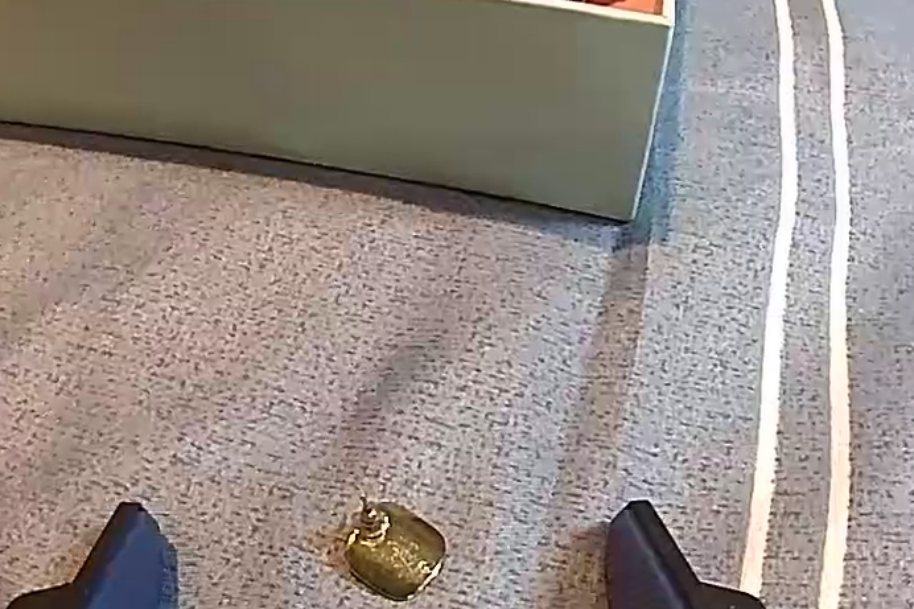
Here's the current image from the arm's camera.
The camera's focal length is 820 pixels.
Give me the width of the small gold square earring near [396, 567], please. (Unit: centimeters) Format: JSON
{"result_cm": 1.6}
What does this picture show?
A small, shiny gold-coloured object lies between two dark gripper fingers, with a greenish-grey box behind it.
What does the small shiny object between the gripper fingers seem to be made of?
Gold-coloured metal
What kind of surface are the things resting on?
A greyish, speckled fabric surface with pale stripes
